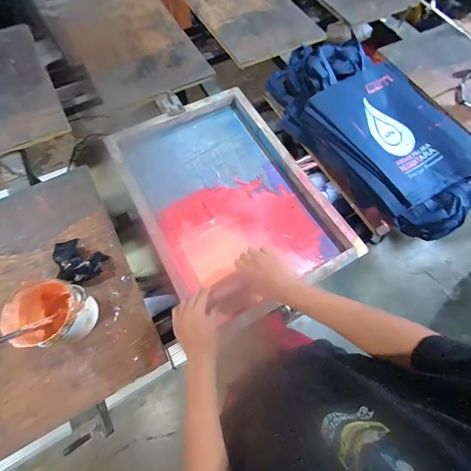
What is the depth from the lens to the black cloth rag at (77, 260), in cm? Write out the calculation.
Edges: (52, 258), (109, 258)
Real size parallel to the image plane ≈ 13.9 cm
Apparent size = 109 − 52 = 57 px
Focal length ≈ 250 px
Depth = focal length × real size / apparent size = 250 × 13.9 / 57 = 61.0 cm
